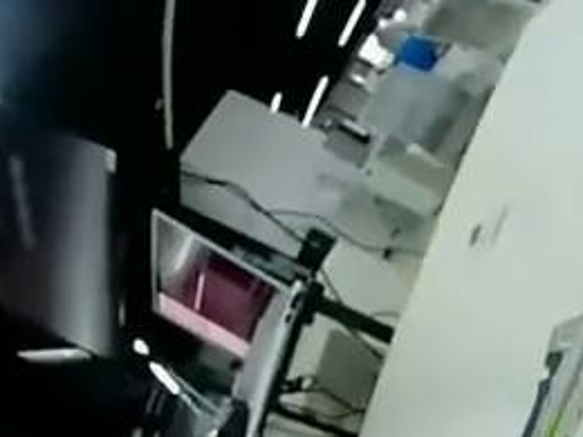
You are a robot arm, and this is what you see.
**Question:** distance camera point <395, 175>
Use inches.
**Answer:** 134.0

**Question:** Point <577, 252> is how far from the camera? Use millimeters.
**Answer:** 260

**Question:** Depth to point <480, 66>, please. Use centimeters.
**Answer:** 230.5

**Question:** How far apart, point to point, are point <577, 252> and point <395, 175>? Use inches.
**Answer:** 126.4

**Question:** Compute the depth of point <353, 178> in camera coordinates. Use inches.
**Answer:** 176.3

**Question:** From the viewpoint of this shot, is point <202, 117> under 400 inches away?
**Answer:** yes

